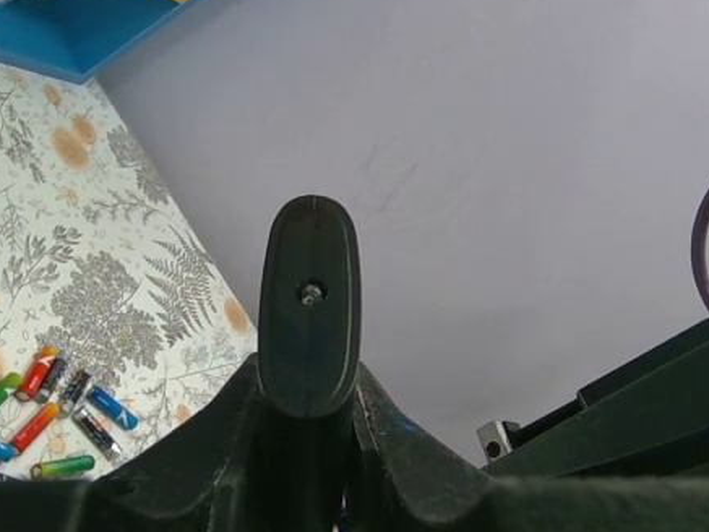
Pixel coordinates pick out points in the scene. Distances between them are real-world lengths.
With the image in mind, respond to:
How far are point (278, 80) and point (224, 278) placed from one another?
0.761 ft

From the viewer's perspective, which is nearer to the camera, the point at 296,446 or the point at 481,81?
the point at 296,446

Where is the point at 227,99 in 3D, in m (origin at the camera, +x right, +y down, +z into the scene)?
(-0.133, -0.174, 0.670)

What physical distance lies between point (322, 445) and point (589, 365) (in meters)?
0.704

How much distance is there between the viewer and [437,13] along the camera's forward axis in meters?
0.619

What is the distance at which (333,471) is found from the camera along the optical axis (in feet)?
0.306

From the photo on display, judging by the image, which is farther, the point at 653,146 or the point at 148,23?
the point at 653,146

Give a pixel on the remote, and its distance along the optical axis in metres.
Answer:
[307, 304], 0.088 metres

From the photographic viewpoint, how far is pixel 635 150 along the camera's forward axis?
643 mm

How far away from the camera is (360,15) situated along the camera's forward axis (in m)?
0.627

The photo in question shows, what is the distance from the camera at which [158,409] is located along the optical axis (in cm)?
49.0

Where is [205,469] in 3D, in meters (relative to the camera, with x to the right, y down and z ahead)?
(-0.019, 0.026, 0.079)

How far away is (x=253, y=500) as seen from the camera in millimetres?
82

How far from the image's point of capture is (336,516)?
0.106 metres

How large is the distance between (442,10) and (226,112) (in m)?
0.240

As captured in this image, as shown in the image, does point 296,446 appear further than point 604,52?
No

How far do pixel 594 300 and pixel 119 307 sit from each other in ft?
1.614

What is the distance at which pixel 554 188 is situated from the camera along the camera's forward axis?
66.5 centimetres
